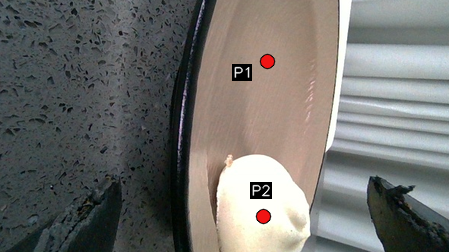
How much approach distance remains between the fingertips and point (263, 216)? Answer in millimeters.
12
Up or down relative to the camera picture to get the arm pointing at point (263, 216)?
down
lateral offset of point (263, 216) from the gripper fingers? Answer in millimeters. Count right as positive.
12
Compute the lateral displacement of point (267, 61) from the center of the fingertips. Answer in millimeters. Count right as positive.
27
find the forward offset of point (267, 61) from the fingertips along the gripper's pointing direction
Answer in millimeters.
115
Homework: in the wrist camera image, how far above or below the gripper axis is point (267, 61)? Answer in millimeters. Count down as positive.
-2
